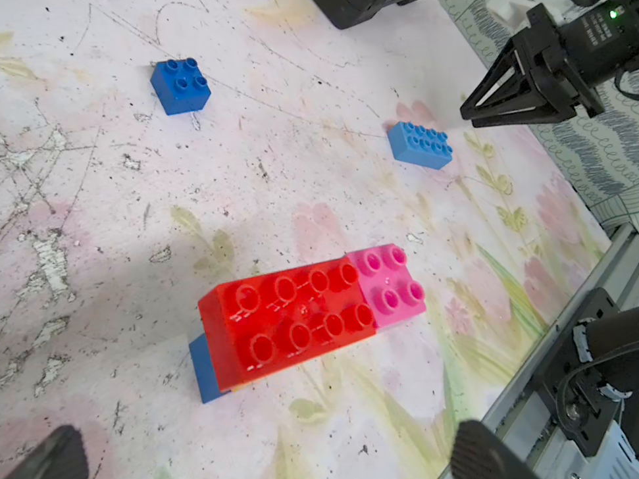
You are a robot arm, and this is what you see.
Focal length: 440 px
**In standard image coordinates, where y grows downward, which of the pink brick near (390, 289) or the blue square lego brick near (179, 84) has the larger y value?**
the pink brick

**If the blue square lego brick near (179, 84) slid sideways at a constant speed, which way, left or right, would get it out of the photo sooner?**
left

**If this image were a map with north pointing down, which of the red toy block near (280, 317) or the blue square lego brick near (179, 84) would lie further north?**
the red toy block

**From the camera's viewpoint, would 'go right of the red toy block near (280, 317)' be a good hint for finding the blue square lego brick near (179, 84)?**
no

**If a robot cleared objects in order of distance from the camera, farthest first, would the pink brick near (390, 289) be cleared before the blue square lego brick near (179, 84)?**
no

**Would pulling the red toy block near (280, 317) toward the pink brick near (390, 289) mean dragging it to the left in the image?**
no

